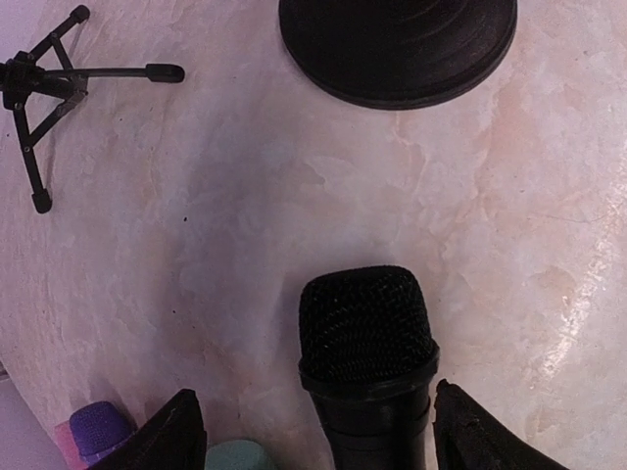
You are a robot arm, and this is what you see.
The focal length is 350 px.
I'm trying to tell which is farther from the camera, the point at (343, 51) or the point at (553, 305).
Answer:
point at (343, 51)
which of the point at (175, 340) and the point at (453, 79) does the camera see from farther away
Answer:
point at (175, 340)
What depth would a depth sensor at the camera report for the point at (575, 67)? (Unit: mm) Leave out the unit.
Answer:
105
Work out how far the point at (553, 305) is from the point at (175, 340). (Unit: mm) Leave out the unit.
Answer:
194
Guess how far the point at (579, 338) is from the lens. (Unit: mm) Leave out the unit.
Answer:
109
